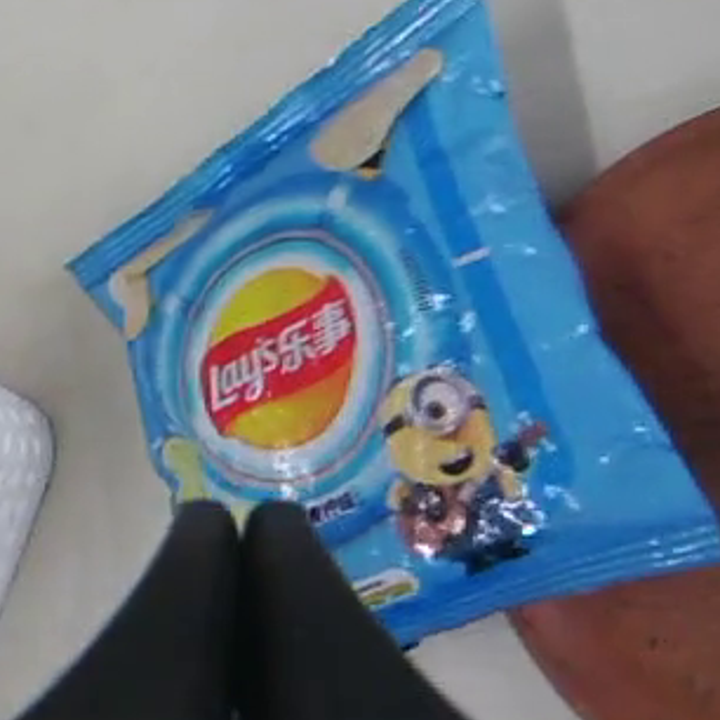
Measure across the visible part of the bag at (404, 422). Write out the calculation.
True size ≈ 12.4 cm
Edge pixels: (267, 114), (490, 613)
Apparent size = √((490 − 267)² + (613 − 114)²) = 547 px
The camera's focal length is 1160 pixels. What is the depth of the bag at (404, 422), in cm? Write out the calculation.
Distance = focal length × true size ÷ apparent size = 1160 × 12.4 ÷ 547 = 26.3 cm
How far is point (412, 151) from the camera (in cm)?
25.4
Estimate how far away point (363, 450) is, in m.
0.256
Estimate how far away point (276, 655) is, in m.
0.086
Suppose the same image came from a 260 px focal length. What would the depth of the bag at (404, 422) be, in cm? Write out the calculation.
Distance = focal length × true size ÷ apparent size = 260 × 12.4 ÷ 547 = 5.9 cm
